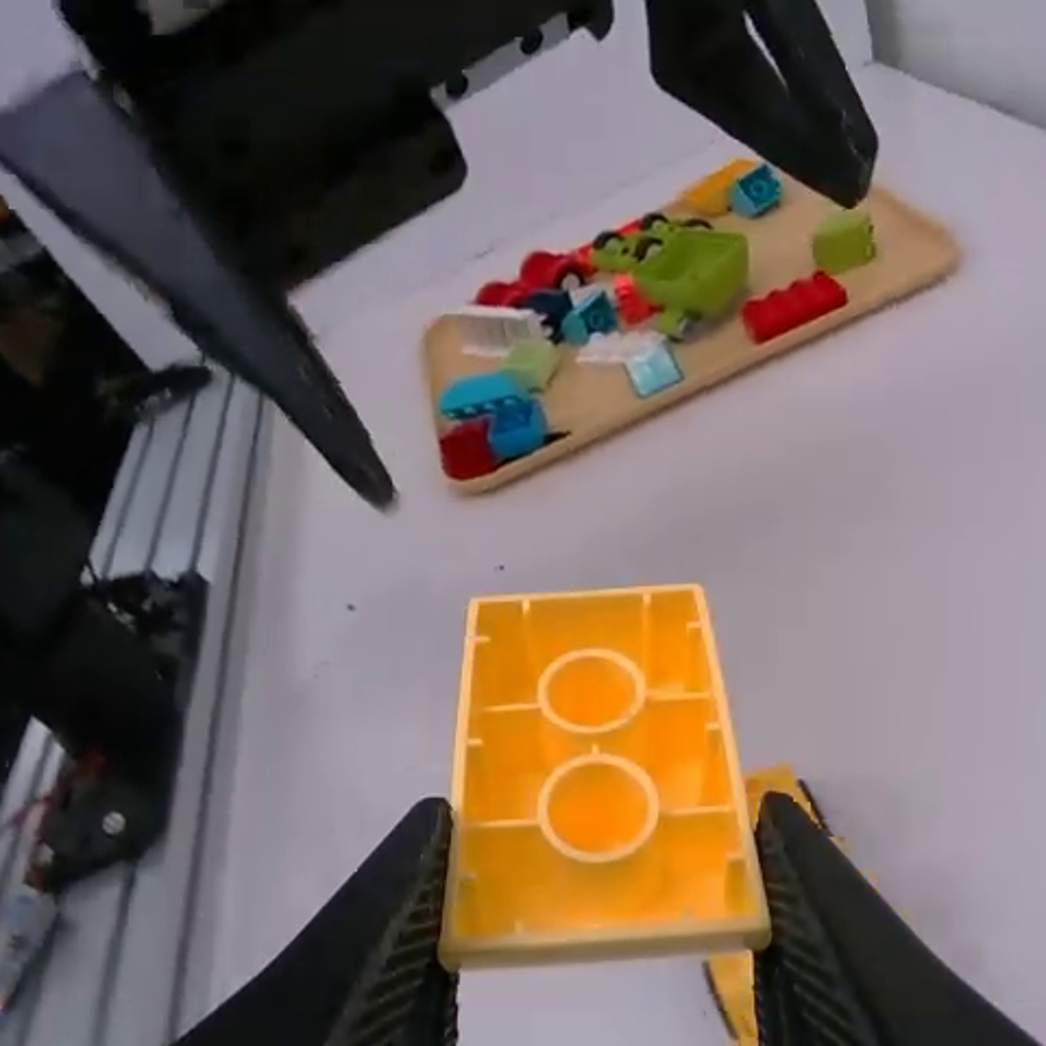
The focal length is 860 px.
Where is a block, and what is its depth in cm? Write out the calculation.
Position in the image: (554, 866)
Edge pixels: (454, 784), (739, 766)
Size in the image = sqrt((739 - 454)^2 + (784 - 766)^2) = 286 px
Actual size ≈ 3.1 cm
Depth = focal length * actual size / size in the image = 860 * 3.1 / 286 = 9.3 cm
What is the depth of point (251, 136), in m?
0.163
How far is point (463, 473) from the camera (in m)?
0.574
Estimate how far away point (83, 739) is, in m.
0.440
